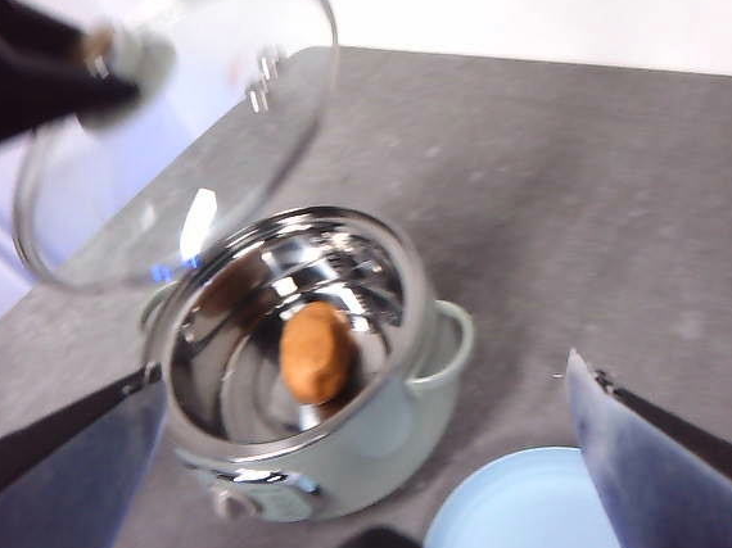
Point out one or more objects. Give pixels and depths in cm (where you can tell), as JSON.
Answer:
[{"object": "steamer", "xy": [298, 372], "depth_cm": 45.2}, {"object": "lid", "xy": [176, 128]}, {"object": "light-blue plate", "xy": [528, 519], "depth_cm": 42.4}, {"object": "orange-brown potato", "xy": [317, 351], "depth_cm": 45.6}]

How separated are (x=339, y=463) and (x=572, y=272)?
29.6cm

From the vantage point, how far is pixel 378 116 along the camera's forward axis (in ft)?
2.72

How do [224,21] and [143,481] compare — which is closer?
[224,21]

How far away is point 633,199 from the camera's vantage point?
0.58 meters

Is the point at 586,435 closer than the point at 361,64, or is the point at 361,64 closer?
the point at 586,435

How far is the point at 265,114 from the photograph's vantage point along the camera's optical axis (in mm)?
382

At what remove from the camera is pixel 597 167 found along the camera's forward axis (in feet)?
2.05

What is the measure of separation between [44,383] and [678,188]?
72.7 cm

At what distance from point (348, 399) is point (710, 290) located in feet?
1.06

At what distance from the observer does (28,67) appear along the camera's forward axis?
28.8 cm

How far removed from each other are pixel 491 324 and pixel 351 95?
491 mm

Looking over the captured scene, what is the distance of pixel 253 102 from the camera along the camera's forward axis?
1.247 ft

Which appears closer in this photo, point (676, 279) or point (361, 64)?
point (676, 279)

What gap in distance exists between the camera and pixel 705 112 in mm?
624

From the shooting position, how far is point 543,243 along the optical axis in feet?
1.92

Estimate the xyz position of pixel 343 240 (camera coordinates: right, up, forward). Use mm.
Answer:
(-20, 30, 515)

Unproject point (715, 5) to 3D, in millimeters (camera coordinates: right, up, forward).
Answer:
(369, 284, 605)
